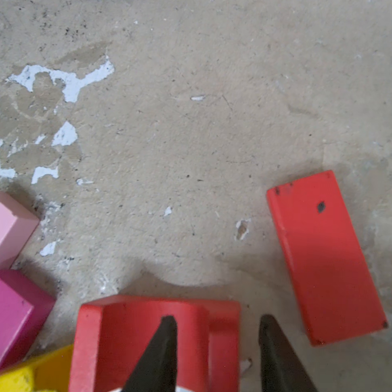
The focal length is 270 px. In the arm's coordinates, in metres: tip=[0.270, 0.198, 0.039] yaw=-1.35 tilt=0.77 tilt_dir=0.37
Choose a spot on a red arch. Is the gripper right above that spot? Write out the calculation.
Red arch: at (122, 339)
Where the gripper would land: (216, 325)
Offset right in the image ~ -0.036 m
Offset up in the image ~ -0.005 m
Image right, in the arm's axes = (cos(yaw), sin(yaw)) = (cos(-1.35), sin(-1.35)) = (0.219, -0.976)
Image up, in the arm's axes = (-sin(yaw), cos(yaw)) = (0.976, 0.219)
Move = offset right * image right + offset up * image up = -0.036 * (0.219, -0.976) + (-0.005) * (0.976, 0.219) = (-0.013, 0.034) m
Target = tip + move = (0.270, 0.198) + (-0.013, 0.034) = (0.257, 0.232) m
Length of the move = sqrt((-0.013)**2 + 0.034**2) = 0.036 m
Lined up (within 0.02 m)? 0.036 >= 0.02, so no
